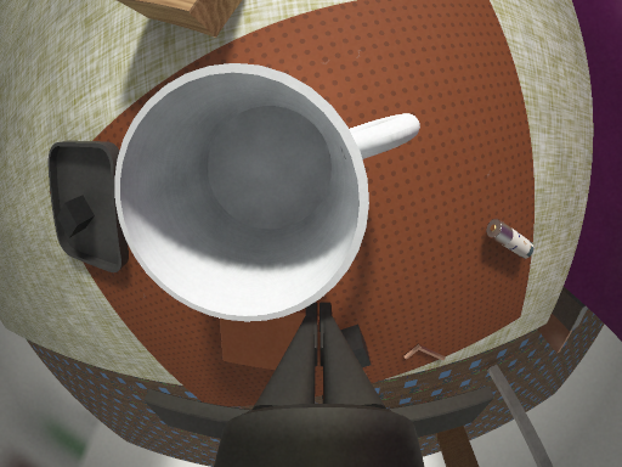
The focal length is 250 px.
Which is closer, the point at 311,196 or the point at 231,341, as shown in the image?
the point at 311,196

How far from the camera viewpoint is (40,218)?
0.554ft

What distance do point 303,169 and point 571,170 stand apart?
296 mm

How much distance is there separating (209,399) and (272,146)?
34.6 cm

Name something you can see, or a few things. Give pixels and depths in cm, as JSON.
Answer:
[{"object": "box", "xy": [259, 339], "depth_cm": 19.6}, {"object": "cube", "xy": [75, 215], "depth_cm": 14.6}, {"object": "tray", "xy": [95, 189], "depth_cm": 15.8}, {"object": "battery", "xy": [509, 238], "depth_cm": 16.5}, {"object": "mug", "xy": [247, 190], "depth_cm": 16.3}, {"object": "hex key", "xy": [425, 349], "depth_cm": 23.1}]

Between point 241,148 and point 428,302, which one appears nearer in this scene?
point 241,148

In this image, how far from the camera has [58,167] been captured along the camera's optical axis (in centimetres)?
14.6

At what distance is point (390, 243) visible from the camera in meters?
0.185

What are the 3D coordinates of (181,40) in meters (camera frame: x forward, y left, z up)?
(0.122, 0.093, 0.139)

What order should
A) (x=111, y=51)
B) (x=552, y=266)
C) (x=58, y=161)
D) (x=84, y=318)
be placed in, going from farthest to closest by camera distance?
1. (x=84, y=318)
2. (x=552, y=266)
3. (x=58, y=161)
4. (x=111, y=51)

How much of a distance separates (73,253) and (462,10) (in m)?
0.425

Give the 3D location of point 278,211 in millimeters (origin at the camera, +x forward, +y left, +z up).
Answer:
(170, 22, 16)

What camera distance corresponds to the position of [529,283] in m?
0.210

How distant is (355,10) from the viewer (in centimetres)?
11.7

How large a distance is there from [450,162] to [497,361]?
90.08 inches

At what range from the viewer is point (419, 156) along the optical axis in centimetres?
15.9

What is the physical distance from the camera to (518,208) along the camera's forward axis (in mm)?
174

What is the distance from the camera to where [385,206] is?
0.568ft
